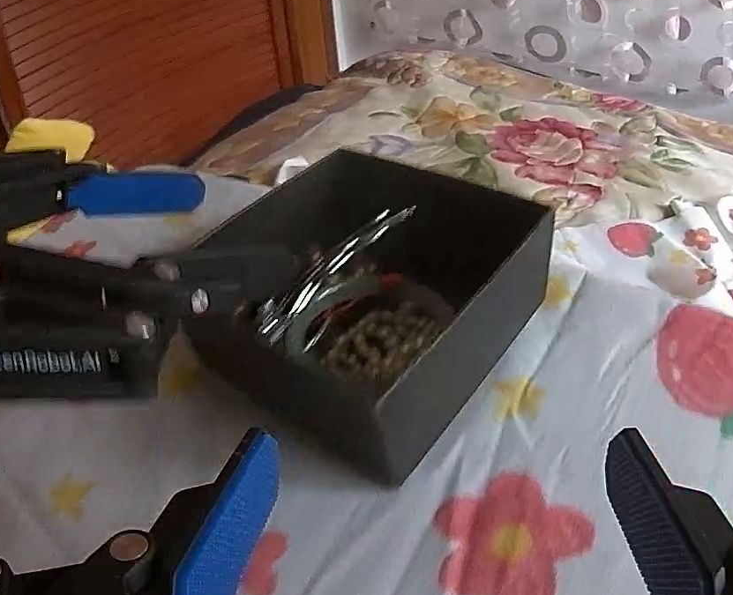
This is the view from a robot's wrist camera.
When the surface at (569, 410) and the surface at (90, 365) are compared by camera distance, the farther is the surface at (569, 410).
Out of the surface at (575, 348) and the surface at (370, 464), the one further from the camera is the surface at (575, 348).
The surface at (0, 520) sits 198 mm from the camera.
